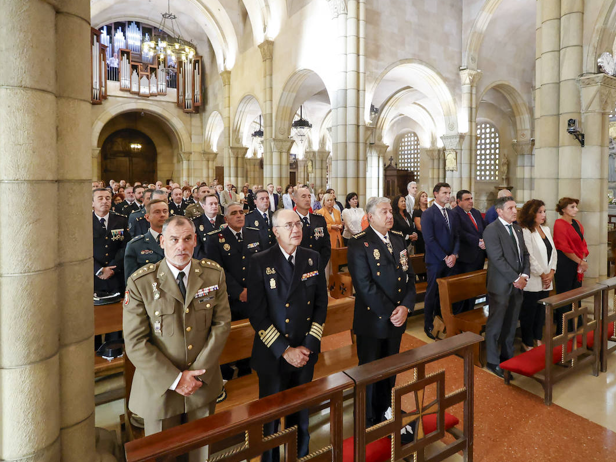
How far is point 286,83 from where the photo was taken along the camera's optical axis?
12399 millimetres

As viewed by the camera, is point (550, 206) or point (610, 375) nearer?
point (610, 375)

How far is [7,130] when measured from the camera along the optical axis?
6.04 feet

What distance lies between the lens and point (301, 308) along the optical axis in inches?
96.8

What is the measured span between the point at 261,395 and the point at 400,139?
867 inches

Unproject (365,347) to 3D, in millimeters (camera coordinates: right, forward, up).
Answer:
(399, 2867, -801)

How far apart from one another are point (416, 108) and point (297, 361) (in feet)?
59.3

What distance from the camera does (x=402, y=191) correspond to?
64.0ft

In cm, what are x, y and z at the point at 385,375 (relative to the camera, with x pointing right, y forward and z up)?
(39, 206, -72)

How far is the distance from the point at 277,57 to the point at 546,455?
12681mm

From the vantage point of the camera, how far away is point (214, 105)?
1978cm

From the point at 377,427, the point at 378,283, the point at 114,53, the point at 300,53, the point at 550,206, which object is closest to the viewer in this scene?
the point at 377,427

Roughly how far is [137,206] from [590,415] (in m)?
6.96

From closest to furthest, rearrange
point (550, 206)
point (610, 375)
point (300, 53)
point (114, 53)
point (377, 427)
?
point (377, 427) < point (610, 375) < point (550, 206) < point (300, 53) < point (114, 53)

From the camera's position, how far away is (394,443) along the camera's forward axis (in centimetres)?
215

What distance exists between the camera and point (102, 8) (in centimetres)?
1674

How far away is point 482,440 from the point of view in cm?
271

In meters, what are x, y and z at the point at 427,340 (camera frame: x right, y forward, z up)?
(1.32, 4.55, -1.20)

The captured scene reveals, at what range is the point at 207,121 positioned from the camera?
20701mm

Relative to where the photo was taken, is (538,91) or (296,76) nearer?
(538,91)

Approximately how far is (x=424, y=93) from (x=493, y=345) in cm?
1081

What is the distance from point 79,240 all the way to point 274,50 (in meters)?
12.5

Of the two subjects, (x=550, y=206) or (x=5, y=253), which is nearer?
(x=5, y=253)
